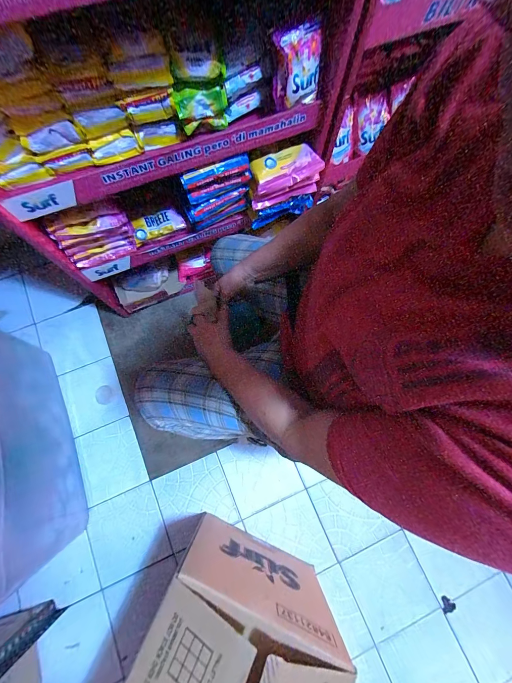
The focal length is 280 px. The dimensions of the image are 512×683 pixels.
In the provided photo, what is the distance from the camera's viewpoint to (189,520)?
797mm

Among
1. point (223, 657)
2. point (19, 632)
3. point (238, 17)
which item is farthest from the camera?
point (19, 632)

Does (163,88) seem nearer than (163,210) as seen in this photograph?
Yes

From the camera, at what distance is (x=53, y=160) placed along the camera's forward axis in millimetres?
476

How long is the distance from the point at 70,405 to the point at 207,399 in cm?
63.6

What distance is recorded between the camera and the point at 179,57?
0.407 metres

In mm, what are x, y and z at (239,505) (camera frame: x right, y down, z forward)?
(-48, 466, 805)

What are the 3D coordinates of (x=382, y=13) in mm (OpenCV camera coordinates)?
(189, -491, 425)

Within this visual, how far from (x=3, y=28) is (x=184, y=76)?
0.723 ft

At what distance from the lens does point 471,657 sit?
741mm

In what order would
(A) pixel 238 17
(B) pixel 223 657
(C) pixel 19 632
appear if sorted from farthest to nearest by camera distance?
(C) pixel 19 632, (B) pixel 223 657, (A) pixel 238 17

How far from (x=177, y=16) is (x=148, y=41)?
5.1 cm

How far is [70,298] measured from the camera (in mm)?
945

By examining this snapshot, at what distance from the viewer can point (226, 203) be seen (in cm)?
65.5

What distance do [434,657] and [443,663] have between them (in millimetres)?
19

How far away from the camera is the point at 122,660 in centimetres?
70.2

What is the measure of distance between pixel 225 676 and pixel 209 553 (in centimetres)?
22.9

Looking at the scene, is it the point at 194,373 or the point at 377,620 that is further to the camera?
the point at 377,620

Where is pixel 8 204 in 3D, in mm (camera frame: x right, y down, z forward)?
(-401, -222, 460)

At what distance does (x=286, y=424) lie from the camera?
0.337 meters

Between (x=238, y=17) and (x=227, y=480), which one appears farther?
(x=227, y=480)

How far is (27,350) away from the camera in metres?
0.865

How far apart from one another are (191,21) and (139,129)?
0.173 meters
